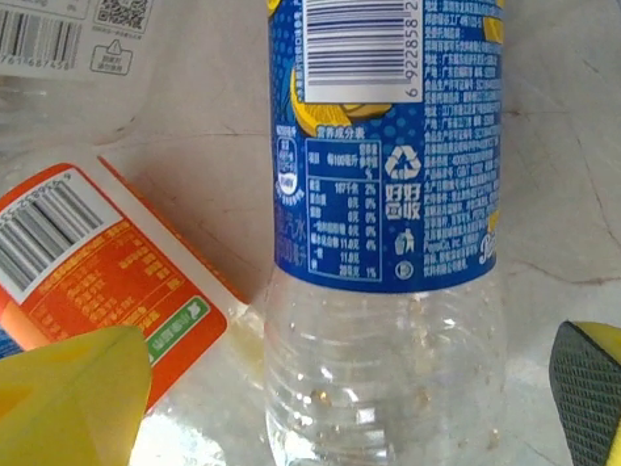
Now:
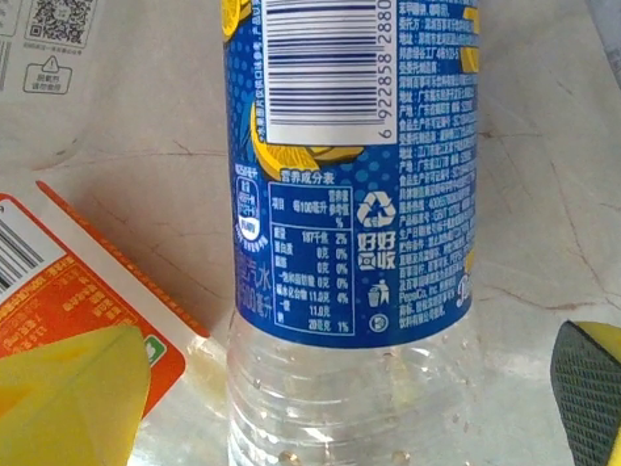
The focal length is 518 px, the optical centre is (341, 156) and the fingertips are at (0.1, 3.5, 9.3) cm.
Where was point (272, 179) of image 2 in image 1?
[309, 135]
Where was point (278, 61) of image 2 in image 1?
[316, 27]
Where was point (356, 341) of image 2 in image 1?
[383, 287]
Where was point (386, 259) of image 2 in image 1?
[412, 209]
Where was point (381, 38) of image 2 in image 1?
[408, 5]
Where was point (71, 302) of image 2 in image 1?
[126, 261]
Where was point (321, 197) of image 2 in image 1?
[352, 151]
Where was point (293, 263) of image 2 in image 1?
[326, 213]
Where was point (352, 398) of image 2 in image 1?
[379, 341]
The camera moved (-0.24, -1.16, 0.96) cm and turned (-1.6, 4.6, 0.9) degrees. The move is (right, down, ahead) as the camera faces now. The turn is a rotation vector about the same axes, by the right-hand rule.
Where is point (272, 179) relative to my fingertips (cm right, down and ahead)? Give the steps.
Match in image 1: (309, 135)
Lens distortion: small
With the camera's turn undone = (309, 135) rotated by (1.6, -4.6, -0.9) degrees = (266, 121)
Parallax in y = 121 − 179 = -58 px
Pixels from centre = 121 − 156 = -35 px
Depth = (focal length × move down − pixels from centre × move ahead) / parallax = (518 × (-1.16) − (-35) × 0.96) / (-58) = (-600.88 − (-33.6)) / (-58) = -567.28 / (-58) = 9.8 cm
Right of the camera = (x − centre x) × depth / focal length = (272 − 341) × 9.8 / 518 = -1.3 cm
Down from the camera = (y − centre y) × depth / focal length = (179 − 156) × 9.8 / 518 = 0.4 cm
Offset = (right, down, depth) − fingertips = (-1.3, 0.4, 9.8) − (0.1, 3.5, 9.3) = (-1.4, -3.1, 0.5) cm
Between the fingers? no
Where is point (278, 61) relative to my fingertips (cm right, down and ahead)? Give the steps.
Match in image 1: (316, 27)
Lens distortion: small
With the camera's turn undone = (316, 27) rotated by (1.6, -4.6, -0.9) degrees = (272, 11)
Parallax in y = 11 − 61 = -50 px
Pixels from centre = 11 − 156 = -145 px
Depth = (focal length × move down − pixels from centre × move ahead) / parallax = (518 × (-1.16) − (-145) × 0.96) / (-50) = (-600.88 − (-139.2)) / (-50) = -461.68 / (-50) = 9.2 cm
Right of the camera = (x − centre x) × depth / focal length = (278 − 341) × 9.2 / 518 = -1.1 cm
Down from the camera = (y − centre y) × depth / focal length = (61 − 156) × 9.2 / 518 = -1.7 cm
Offset = (right, down, depth) − fingertips = (-1.1, -1.7, 9.2) − (0.1, 3.5, 9.3) = (-1.2, -5.2, -0.1) cm
Between the fingers? no
